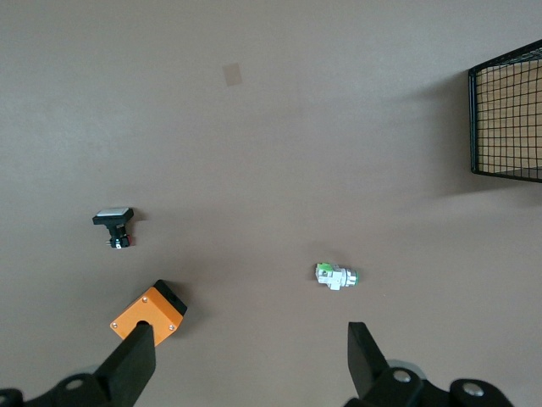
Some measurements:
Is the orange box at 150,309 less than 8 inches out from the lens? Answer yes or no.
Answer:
no
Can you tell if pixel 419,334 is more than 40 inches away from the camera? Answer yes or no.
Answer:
no
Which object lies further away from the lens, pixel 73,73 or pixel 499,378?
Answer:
pixel 499,378
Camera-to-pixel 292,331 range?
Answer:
approx. 22.0 inches
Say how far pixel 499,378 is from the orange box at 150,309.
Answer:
approx. 24.0 inches
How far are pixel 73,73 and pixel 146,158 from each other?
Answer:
approx. 6.2 inches
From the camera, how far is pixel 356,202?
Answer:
approx. 20.3 inches
